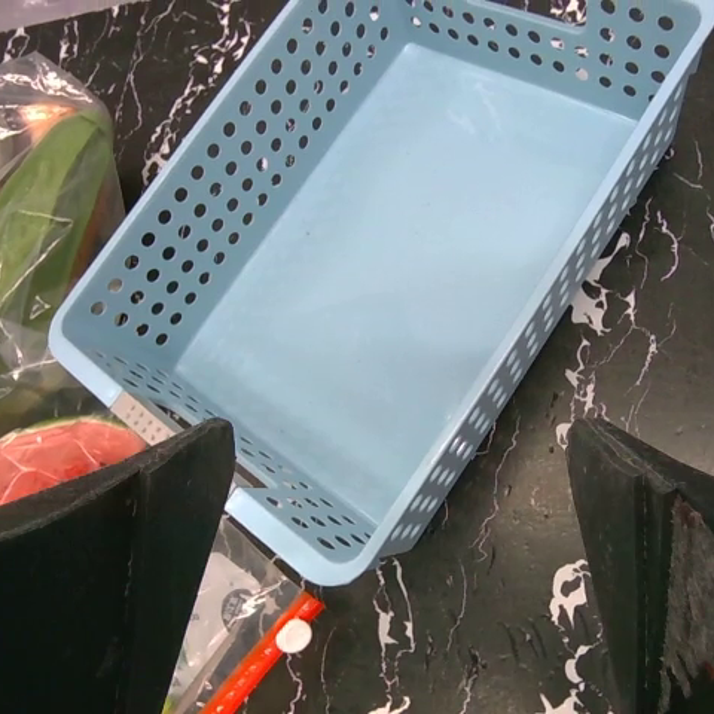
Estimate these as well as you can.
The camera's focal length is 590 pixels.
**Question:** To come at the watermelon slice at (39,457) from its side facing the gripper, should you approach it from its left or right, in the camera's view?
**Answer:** right

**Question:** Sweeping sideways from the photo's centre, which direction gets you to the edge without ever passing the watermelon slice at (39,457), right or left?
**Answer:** right

